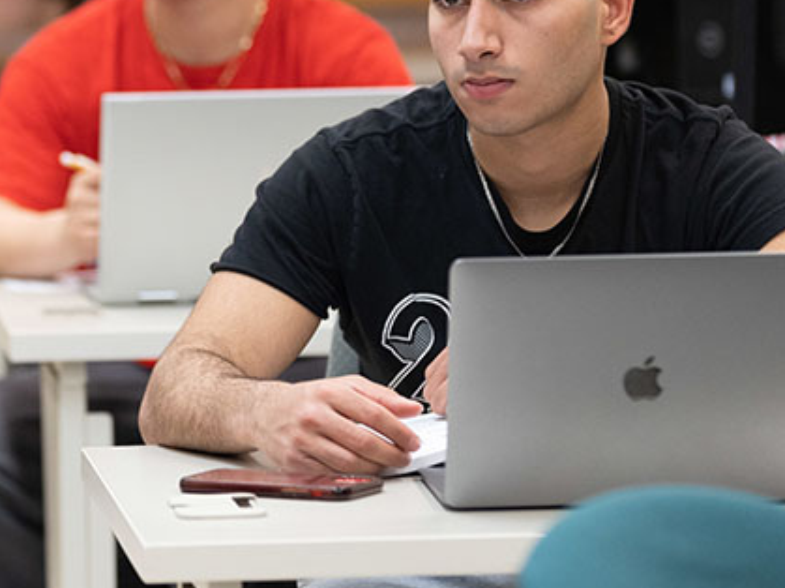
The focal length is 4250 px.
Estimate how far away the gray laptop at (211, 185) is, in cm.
502.8
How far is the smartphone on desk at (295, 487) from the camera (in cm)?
339.9
